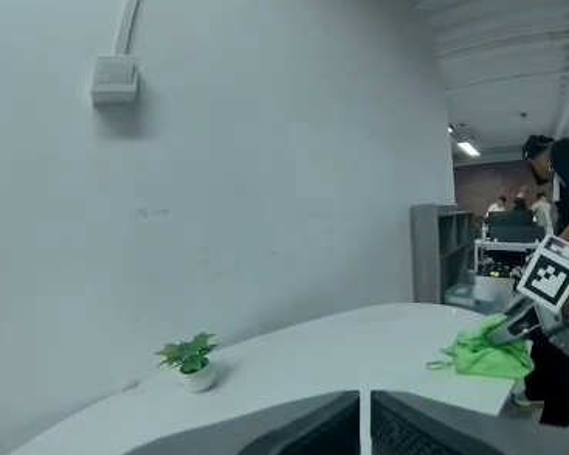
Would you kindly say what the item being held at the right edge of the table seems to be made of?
It seems to be made of soft fabric.

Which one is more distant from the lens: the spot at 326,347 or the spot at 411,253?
spot at 411,253

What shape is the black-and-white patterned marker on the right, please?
Square

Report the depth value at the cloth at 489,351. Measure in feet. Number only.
0.8

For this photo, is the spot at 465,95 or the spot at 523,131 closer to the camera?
spot at 465,95

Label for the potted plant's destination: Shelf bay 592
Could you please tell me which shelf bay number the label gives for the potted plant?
Shelf bay 592

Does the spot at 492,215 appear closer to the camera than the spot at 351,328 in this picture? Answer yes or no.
No

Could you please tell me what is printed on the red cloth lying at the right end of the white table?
The cloth is green, with no visible print.

